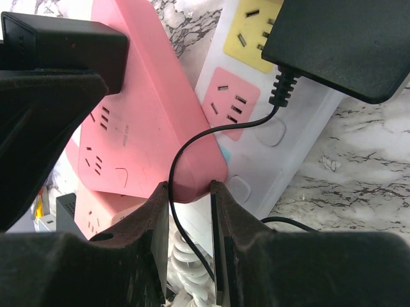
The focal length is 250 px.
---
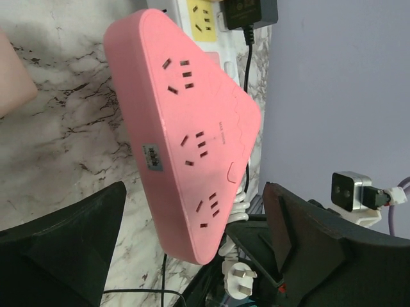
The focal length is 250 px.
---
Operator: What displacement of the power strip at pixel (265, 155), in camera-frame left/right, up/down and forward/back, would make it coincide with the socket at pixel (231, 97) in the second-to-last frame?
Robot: 18 mm to the left; 32 mm up; 3 mm forward
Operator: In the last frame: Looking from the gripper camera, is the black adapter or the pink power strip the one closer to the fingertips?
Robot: the pink power strip
